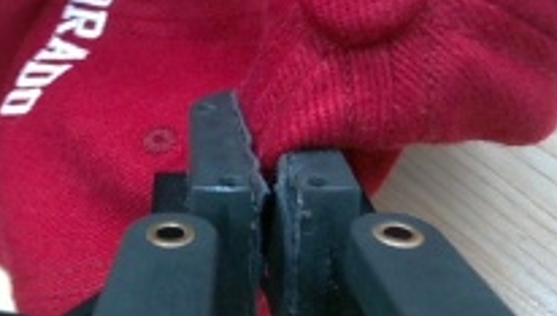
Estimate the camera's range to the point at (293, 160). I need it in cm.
8.7 centimetres
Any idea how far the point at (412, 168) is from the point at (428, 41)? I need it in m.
0.128 metres
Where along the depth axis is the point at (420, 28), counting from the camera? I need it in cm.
8.7 centimetres
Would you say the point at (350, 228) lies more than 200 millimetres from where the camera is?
no
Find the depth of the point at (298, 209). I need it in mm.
79 millimetres
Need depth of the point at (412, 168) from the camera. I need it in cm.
21.1 centimetres
